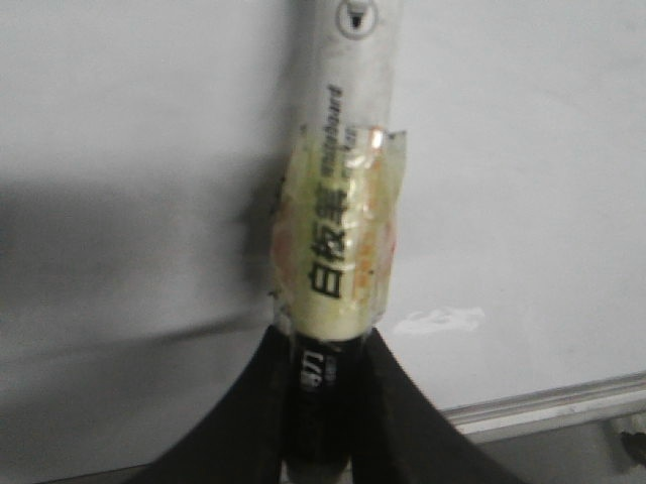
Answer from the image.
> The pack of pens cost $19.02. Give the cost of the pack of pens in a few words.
It cost $19.02.
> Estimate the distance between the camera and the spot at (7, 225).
0.112 m
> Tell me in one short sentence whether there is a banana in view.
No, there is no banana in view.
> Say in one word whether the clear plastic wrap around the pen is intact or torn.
Torn
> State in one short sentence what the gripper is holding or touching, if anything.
The gripper is holding a whiteboard marker.
